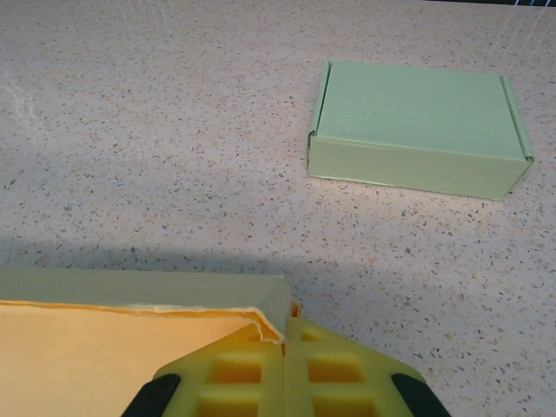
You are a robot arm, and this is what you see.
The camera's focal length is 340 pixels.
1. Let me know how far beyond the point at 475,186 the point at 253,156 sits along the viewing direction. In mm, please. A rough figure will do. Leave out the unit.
44
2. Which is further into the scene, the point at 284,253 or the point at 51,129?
point at 51,129
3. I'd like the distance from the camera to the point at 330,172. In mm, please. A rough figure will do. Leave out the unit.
264
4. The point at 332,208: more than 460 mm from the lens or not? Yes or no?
No.
